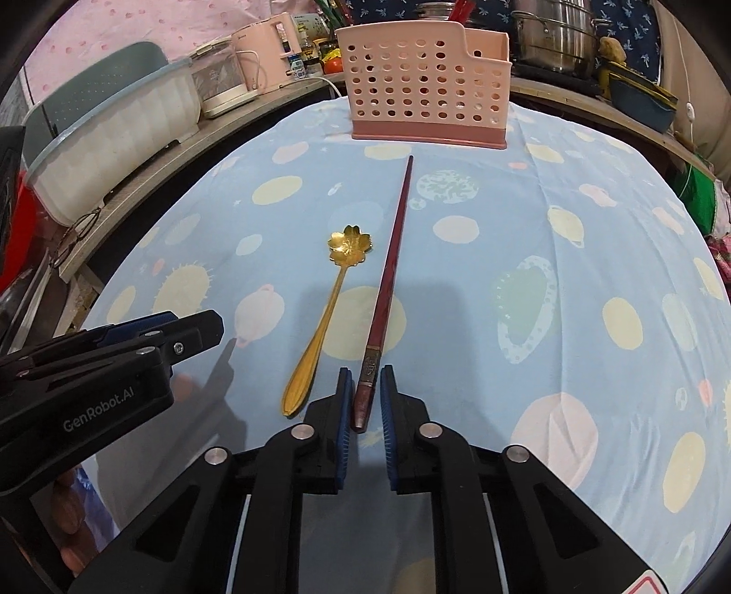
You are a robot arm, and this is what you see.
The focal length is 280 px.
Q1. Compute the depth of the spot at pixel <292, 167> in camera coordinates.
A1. 27.3 cm.

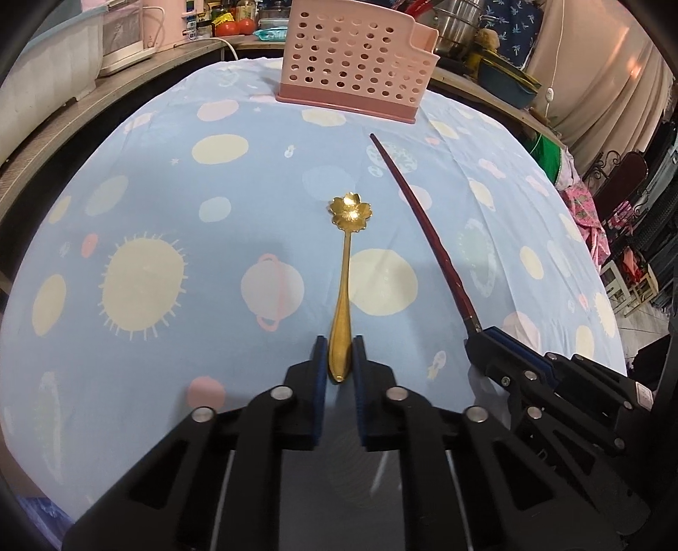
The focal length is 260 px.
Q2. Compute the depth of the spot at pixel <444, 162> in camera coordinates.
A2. 24.7 cm.

